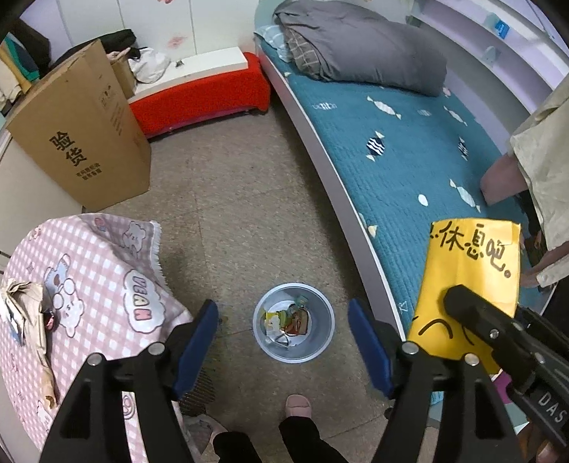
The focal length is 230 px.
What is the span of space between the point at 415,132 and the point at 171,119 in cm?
124.8

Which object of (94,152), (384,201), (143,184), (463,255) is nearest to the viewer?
(463,255)

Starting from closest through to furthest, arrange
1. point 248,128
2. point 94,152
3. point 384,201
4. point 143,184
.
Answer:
1. point 384,201
2. point 94,152
3. point 143,184
4. point 248,128

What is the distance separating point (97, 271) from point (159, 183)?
101.7cm

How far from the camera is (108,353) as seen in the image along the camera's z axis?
7.66 inches

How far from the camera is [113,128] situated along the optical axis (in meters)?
0.69

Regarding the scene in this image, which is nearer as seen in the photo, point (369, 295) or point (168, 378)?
point (168, 378)

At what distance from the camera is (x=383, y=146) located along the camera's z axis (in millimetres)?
721

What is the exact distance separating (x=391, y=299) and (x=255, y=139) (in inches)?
42.91

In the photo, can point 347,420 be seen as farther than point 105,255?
Yes

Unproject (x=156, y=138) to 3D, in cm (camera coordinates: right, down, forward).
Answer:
(-81.8, -60.7, 122.7)

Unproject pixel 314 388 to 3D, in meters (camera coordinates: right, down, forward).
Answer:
(0.125, 0.635, 0.773)

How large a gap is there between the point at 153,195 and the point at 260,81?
2.808 ft

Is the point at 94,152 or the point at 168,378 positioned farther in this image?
the point at 94,152

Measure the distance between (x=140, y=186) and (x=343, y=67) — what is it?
1.14m

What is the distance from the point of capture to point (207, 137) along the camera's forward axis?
1236mm

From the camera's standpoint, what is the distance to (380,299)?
0.59 meters

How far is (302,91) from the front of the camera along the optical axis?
2.707ft

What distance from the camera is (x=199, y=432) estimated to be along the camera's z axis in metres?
0.44

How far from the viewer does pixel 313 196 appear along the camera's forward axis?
1.11m

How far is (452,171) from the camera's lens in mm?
716

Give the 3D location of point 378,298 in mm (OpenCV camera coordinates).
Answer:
(271, 191, 601)

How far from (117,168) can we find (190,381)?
116.2 cm
